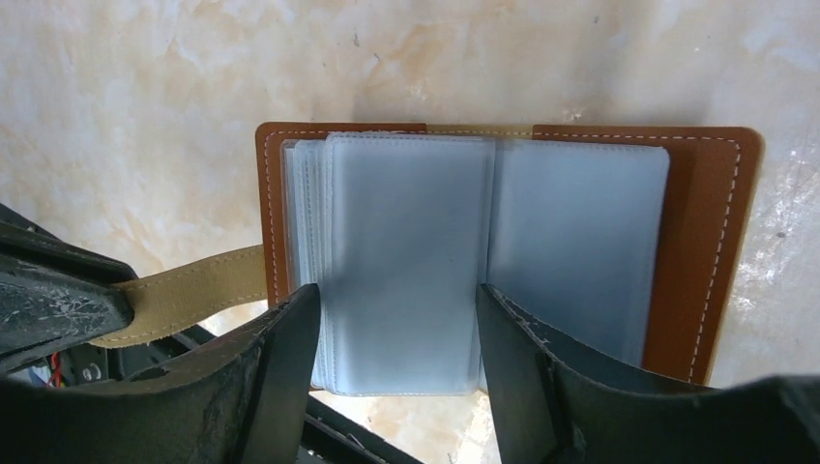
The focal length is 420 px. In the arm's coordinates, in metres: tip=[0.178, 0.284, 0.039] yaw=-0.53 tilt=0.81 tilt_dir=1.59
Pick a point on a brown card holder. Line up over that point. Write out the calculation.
Brown card holder: at (716, 154)
Where the gripper would land: (399, 292)
Offset right in the picture ≈ 0.090 m
Offset up in the picture ≈ 0.050 m
Picture right, in the arm's axes = (cos(yaw), sin(yaw)) = (cos(-0.53), sin(-0.53)) = (0.863, -0.506)
Picture up, in the arm's axes = (-sin(yaw), cos(yaw)) = (0.506, 0.863)
Move = offset right × picture right + offset up × picture up = 0.090 × (0.863, -0.506) + 0.050 × (0.506, 0.863) = (0.103, -0.002) m
New position = tip + move = (0.178, 0.284) + (0.103, -0.002) = (0.281, 0.282) m
Length of the move = √(0.103² + (-0.002)²) = 0.103 m
Already lined up (within 0.02 m)? 0.103 ≥ 0.02, so no
